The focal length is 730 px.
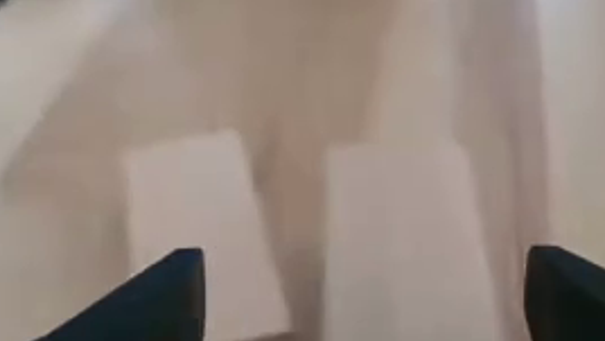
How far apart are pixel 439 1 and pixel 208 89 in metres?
0.084

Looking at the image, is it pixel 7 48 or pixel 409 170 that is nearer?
pixel 409 170

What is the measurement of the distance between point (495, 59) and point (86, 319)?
0.547ft

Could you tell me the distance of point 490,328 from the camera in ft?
0.396

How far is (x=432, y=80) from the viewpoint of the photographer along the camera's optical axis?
0.211 metres

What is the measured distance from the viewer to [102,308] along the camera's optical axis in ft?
0.272

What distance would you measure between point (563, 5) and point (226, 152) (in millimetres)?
129

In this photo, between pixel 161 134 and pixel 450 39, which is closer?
pixel 161 134

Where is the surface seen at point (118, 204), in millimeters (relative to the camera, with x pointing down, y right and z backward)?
(8, -46, -183)

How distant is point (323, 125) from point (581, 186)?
0.068 metres

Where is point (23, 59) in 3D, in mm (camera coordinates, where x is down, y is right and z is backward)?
(-36, -89, -232)

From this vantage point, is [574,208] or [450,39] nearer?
[574,208]

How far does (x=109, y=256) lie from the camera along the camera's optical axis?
0.562 feet

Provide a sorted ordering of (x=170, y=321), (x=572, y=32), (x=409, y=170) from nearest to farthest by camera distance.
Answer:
(x=170, y=321)
(x=409, y=170)
(x=572, y=32)

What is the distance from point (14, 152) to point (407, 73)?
0.373ft

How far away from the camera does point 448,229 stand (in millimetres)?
138

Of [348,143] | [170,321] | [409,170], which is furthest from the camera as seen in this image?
[348,143]

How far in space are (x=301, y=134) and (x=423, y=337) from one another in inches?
3.47

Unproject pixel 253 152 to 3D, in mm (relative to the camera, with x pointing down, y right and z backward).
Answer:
(-5, -13, -194)

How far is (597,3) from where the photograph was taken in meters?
0.236

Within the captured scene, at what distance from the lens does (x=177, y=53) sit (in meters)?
0.230

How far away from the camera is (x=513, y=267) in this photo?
162 millimetres

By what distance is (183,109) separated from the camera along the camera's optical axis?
20.9 cm
